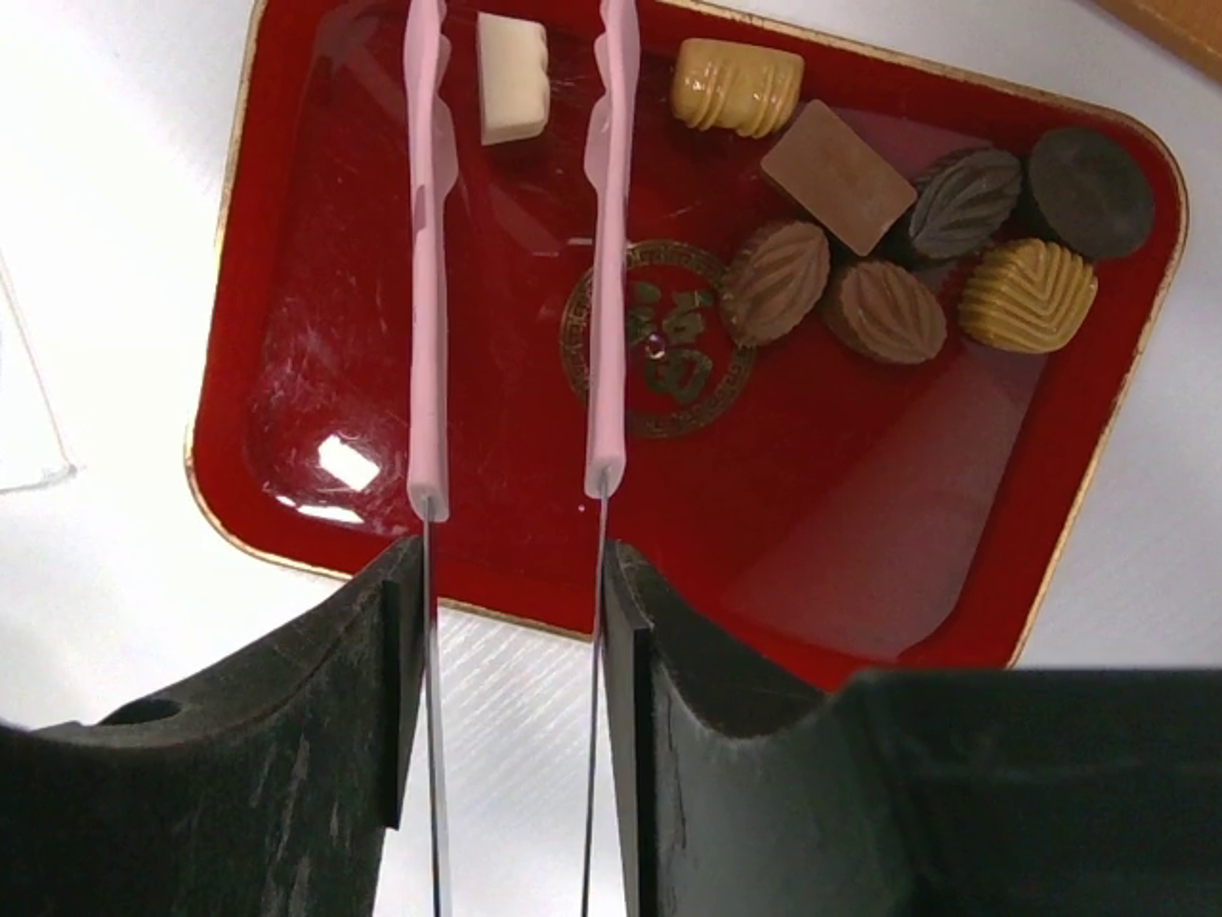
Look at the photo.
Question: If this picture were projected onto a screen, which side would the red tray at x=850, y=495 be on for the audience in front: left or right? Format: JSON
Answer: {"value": "right"}

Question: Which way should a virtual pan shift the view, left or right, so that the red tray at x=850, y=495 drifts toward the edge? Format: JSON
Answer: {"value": "left"}

